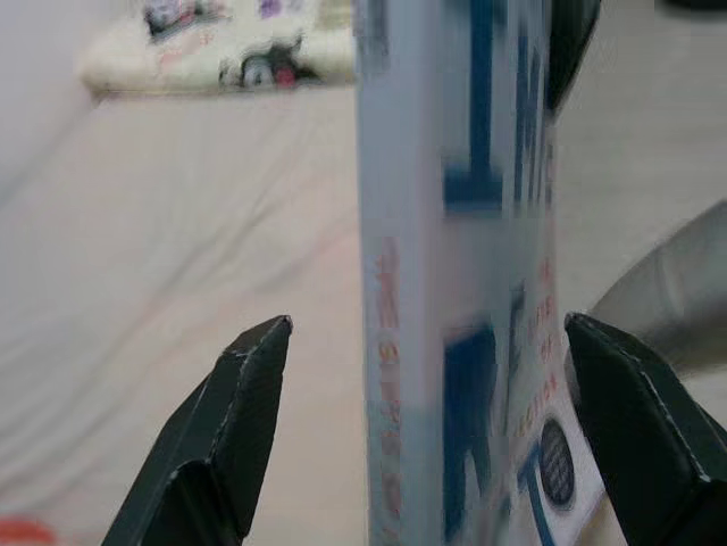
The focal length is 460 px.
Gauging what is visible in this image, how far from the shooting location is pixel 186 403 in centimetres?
8.0

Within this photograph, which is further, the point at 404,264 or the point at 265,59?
the point at 265,59

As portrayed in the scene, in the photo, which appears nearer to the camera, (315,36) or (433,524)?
(433,524)

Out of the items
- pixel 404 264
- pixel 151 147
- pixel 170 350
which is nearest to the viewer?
pixel 404 264

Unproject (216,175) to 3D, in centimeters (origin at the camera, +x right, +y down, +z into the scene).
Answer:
(-25.6, -16.2, 78.4)

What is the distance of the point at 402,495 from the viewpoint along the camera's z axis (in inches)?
3.42

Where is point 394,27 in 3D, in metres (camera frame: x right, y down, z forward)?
(0.004, -0.038, 0.072)

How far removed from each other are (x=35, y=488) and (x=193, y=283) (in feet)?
0.93

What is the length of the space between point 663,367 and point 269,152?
77.5 centimetres

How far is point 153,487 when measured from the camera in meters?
0.06

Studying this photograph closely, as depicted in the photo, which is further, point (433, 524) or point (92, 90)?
point (92, 90)

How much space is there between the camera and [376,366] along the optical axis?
3.41 inches

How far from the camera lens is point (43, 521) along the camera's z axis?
0.47 m

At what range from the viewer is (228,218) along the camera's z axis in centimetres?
70.8

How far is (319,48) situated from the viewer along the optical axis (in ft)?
2.83

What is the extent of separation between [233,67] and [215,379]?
954 millimetres

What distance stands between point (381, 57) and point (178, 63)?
103.7cm

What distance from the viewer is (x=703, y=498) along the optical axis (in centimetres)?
6.6

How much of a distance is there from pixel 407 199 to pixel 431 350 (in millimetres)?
27

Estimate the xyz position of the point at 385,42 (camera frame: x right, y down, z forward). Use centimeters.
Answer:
(0.3, -3.6, 7.3)

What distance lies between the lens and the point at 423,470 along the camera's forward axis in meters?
0.09

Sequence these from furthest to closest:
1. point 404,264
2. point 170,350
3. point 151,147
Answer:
point 151,147 → point 170,350 → point 404,264

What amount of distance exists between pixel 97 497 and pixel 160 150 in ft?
1.98
